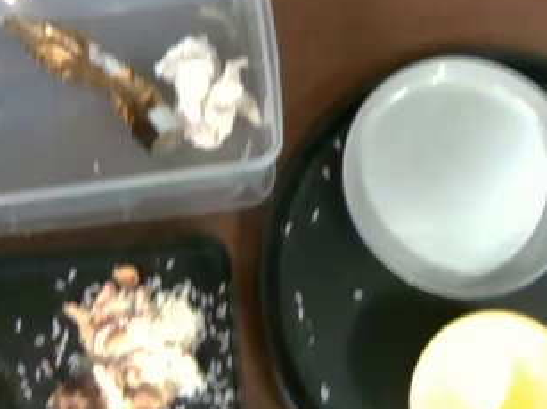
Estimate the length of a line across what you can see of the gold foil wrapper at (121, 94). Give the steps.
Real size: about 14.9 cm
Endpoints: (23, 17), (179, 139)
Size in the image = sqrt((179 - 23)^2 + (139 - 17)^2) = 198 px
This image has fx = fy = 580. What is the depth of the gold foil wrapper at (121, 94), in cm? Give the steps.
Depth = focal length * real size / size in the image = 580 * 14.9 / 198 = 43.6 cm
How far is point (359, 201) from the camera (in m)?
0.440
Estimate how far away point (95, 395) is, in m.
0.409
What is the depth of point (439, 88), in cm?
46.5
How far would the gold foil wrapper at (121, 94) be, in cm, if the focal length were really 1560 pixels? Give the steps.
Depth = focal length * real size / size in the image = 1560 * 14.9 / 198 = 117.4 cm
